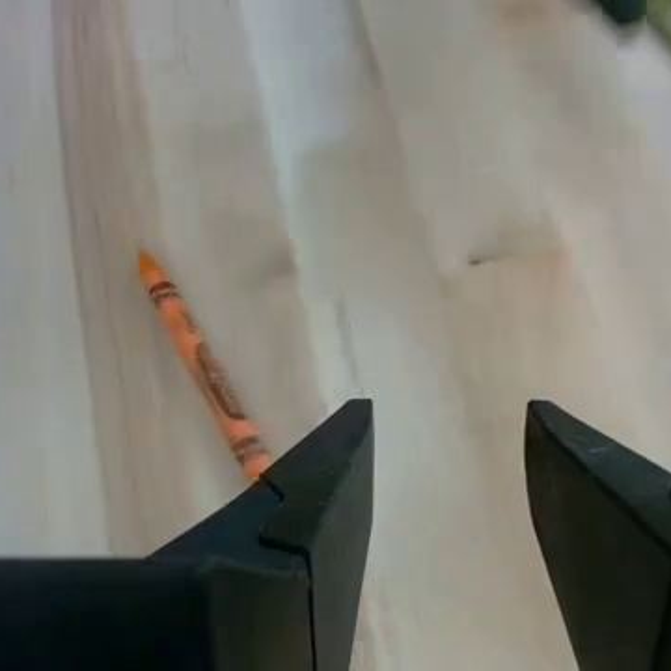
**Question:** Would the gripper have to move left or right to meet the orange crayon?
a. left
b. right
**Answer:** a.

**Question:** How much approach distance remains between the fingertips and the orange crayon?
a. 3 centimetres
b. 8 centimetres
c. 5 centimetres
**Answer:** b.

